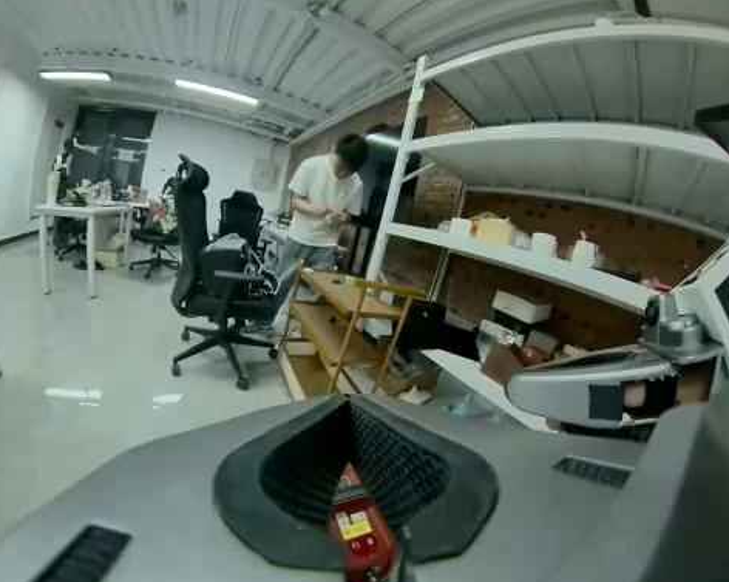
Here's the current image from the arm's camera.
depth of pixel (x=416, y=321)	1.03 meters
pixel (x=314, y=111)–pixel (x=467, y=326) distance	3.97 meters
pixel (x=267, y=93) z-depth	2.75 meters
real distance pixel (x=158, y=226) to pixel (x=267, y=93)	2.58 meters
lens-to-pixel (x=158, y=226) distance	2.10 meters
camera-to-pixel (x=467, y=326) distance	1.44 meters
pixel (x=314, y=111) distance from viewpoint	3.25 meters
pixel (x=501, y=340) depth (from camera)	0.70 meters
